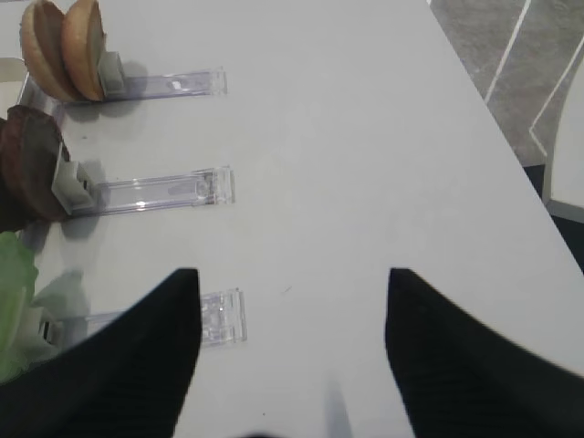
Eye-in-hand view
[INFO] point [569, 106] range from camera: 19 inches.
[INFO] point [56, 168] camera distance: 13 inches.
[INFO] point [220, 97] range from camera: 18 inches.
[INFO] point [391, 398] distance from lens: 11 inches.
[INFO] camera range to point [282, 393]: 11 inches.
